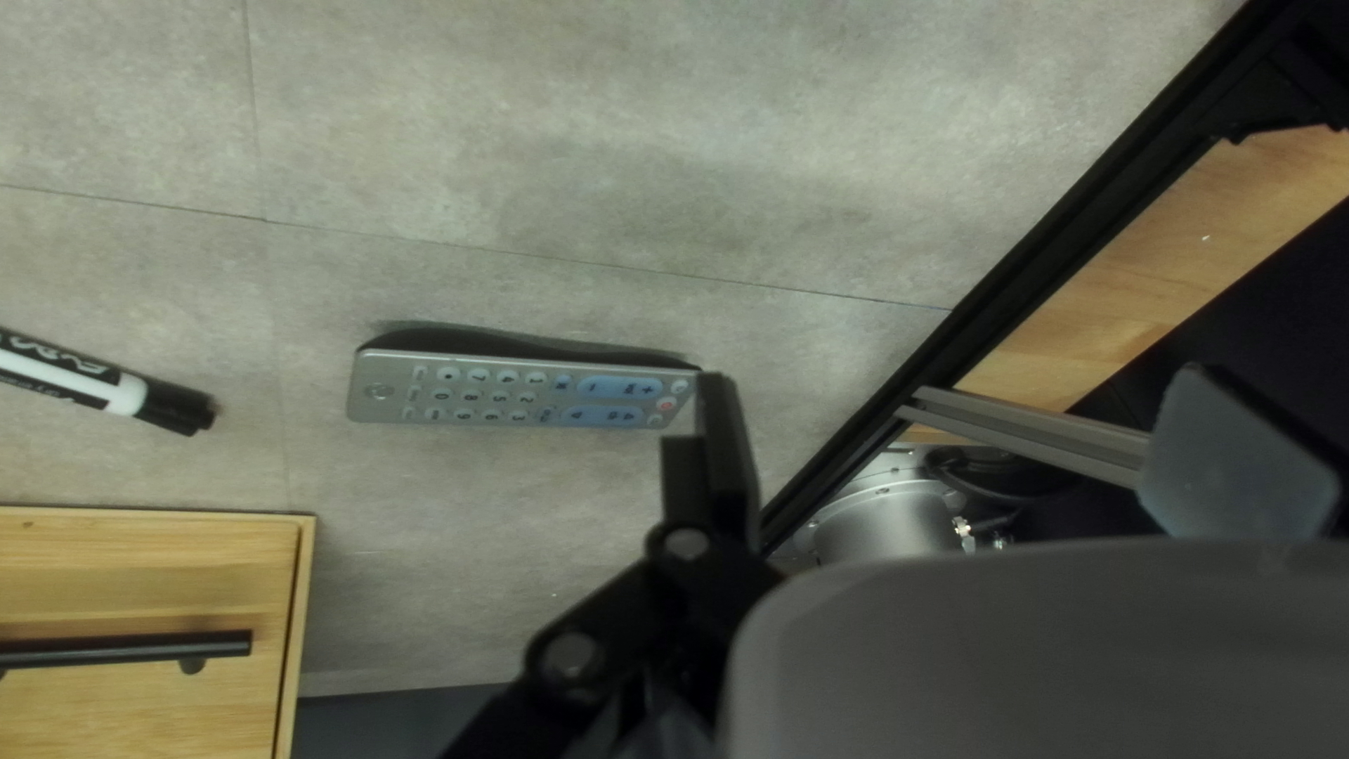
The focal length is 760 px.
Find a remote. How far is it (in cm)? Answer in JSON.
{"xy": [438, 375], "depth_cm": 30.3}
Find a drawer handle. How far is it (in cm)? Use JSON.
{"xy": [185, 646], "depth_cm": 34.7}
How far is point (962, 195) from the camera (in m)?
0.305
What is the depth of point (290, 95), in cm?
22.4
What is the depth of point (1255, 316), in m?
0.385
